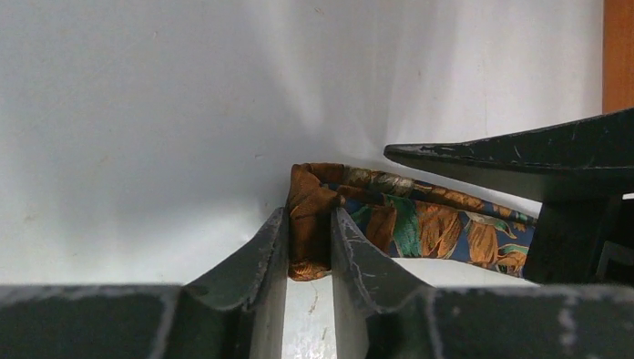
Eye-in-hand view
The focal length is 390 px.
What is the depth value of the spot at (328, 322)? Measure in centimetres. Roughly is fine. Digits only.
19

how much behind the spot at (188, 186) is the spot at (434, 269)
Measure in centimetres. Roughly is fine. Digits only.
10

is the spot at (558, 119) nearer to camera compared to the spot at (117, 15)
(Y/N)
N.

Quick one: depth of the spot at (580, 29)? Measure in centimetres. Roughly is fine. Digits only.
33

